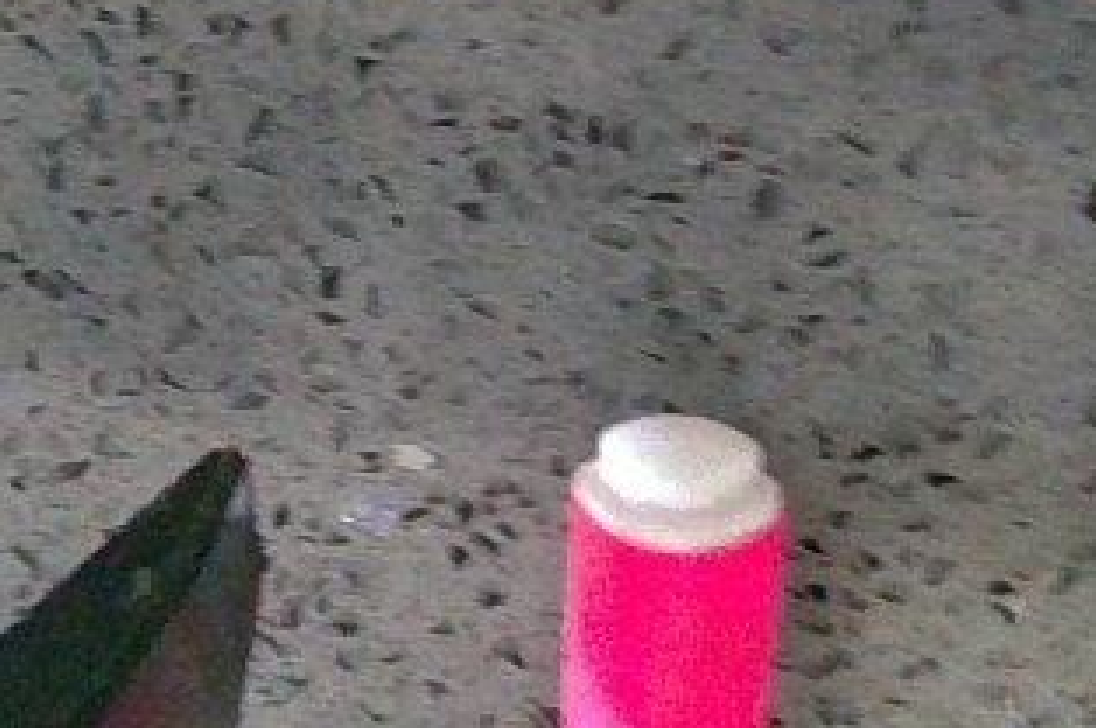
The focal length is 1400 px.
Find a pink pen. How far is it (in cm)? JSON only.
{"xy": [677, 505], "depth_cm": 9.9}
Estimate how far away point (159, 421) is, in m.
0.120
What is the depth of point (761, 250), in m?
0.106
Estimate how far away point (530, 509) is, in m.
0.114
